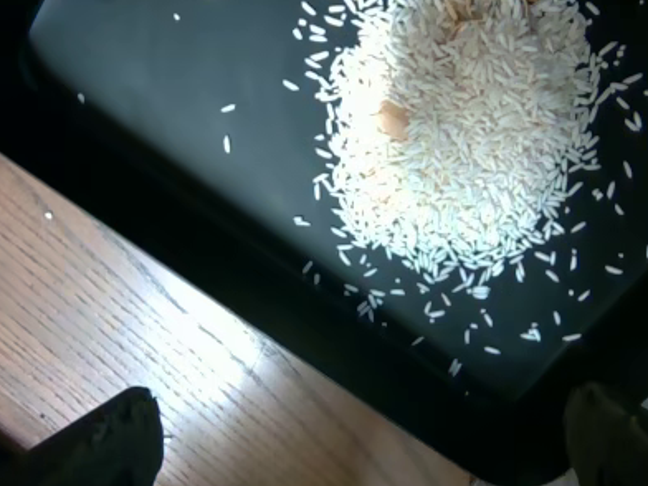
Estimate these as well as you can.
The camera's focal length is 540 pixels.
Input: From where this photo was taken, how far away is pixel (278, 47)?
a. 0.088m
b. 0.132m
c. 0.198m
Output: c
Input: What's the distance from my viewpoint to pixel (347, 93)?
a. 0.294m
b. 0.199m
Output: b
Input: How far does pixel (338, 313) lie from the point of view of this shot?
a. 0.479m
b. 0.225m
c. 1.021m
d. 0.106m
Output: b
